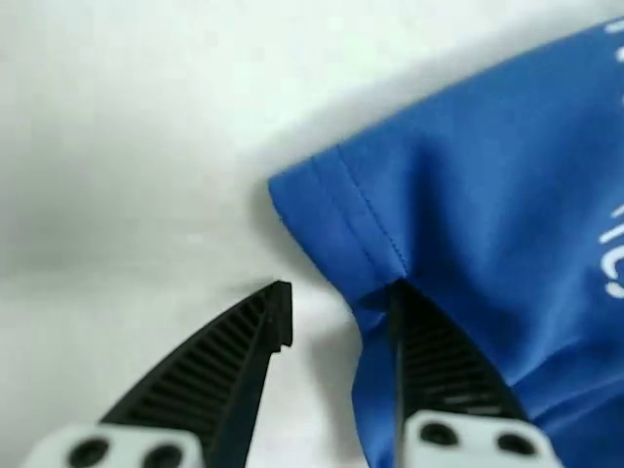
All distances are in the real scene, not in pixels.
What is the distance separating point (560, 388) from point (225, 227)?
11.5 centimetres

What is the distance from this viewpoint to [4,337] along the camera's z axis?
5.15 inches

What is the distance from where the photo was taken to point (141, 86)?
10.1 centimetres

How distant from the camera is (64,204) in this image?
0.370 feet

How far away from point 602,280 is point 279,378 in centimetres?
10.0

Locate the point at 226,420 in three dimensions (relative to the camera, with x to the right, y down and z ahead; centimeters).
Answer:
(-1.6, 3.5, 8.3)

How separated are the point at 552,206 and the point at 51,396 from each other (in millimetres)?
161

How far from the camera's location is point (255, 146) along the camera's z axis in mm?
108

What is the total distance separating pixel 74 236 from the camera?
0.384 ft

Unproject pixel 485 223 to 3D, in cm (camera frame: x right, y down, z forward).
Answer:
(4.5, -0.3, 11.5)

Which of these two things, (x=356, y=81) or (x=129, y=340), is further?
(x=129, y=340)

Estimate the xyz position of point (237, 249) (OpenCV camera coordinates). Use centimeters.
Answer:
(-2.0, 0.4, 12.1)

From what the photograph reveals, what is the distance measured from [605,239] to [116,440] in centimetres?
12.5

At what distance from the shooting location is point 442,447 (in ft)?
0.245

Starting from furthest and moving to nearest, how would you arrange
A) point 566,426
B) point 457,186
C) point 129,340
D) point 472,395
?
point 566,426
point 129,340
point 457,186
point 472,395

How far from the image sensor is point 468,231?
115 mm

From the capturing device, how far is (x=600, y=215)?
115 mm

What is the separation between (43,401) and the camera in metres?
0.143

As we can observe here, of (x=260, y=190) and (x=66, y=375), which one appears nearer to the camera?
(x=260, y=190)

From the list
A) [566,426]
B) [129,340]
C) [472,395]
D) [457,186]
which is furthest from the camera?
[566,426]

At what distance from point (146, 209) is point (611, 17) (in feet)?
0.393

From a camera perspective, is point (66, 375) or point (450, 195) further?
point (66, 375)

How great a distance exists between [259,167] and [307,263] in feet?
0.102
